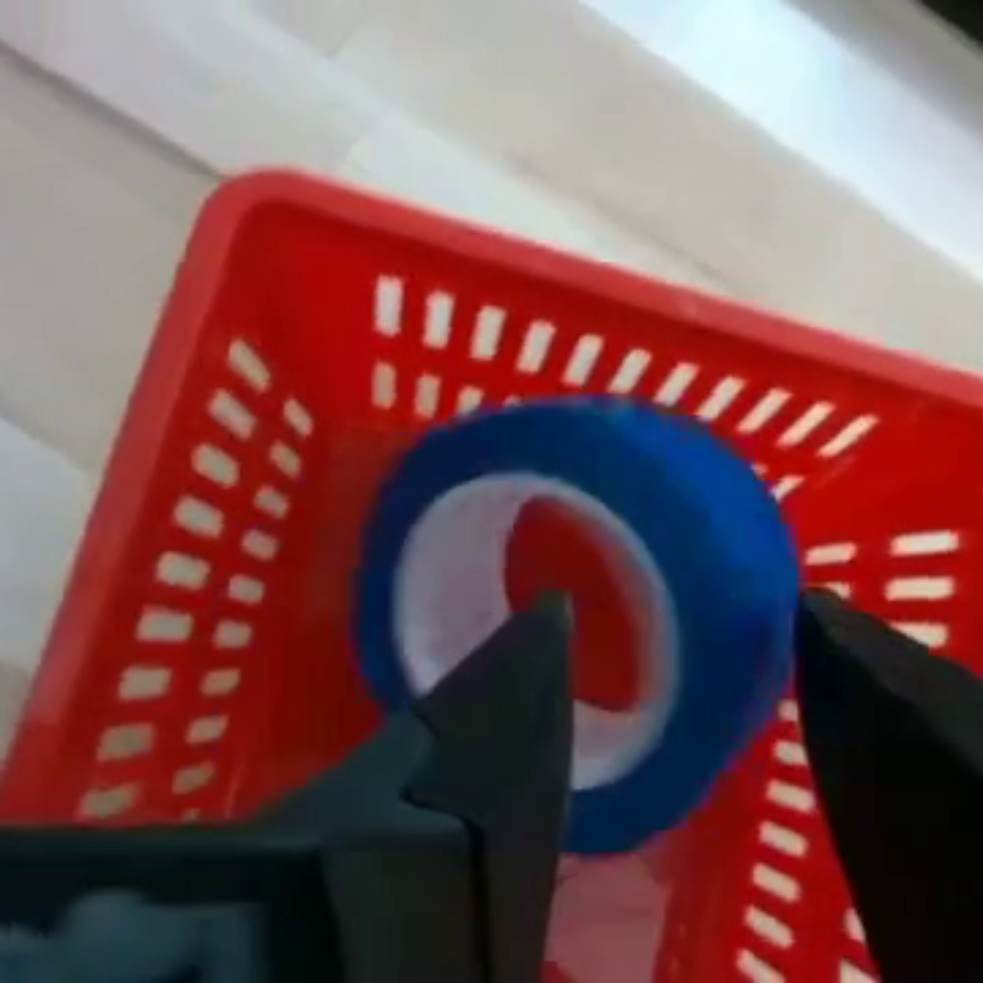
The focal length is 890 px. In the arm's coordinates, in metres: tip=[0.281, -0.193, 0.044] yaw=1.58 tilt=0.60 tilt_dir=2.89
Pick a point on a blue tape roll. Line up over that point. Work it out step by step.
Blue tape roll: at (632, 465)
Where the gripper would land: (706, 643)
Offset right in the picture ≈ -0.011 m
Offset up in the picture ≈ 0.022 m
Picture right, in the arm's axes = (cos(yaw), sin(yaw)) = (cos(1.58), sin(1.58)) = (-0.009, 1.000)
Picture up, in the arm's axes = (-sin(yaw), cos(yaw)) = (-1.000, -0.009)
Move = offset right · picture right + offset up · picture up = -0.011 · (-0.009, 1.000) + 0.022 · (-1.000, -0.009) = (-0.022, -0.011) m
Target = tip + move = (0.281, -0.193) + (-0.022, -0.011) = (0.259, -0.204) m
Length of the move = √((-0.022)² + (-0.011)²) = 0.025 m
Lined up already (within 0.02 m)? 0.025 ≥ 0.02, so no
